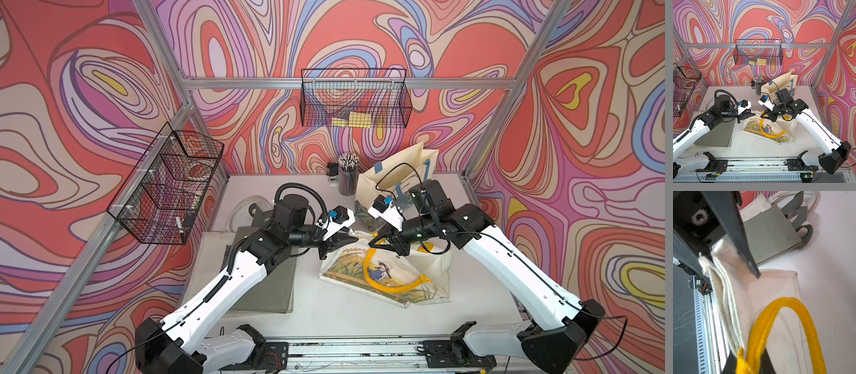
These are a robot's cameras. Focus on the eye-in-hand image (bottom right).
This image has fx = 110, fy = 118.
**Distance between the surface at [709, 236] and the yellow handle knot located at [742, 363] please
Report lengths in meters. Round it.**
0.12

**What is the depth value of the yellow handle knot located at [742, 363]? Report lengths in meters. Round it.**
0.06

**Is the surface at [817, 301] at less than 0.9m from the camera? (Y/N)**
Y

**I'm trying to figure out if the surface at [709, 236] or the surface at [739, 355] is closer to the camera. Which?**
surface at [739, 355]

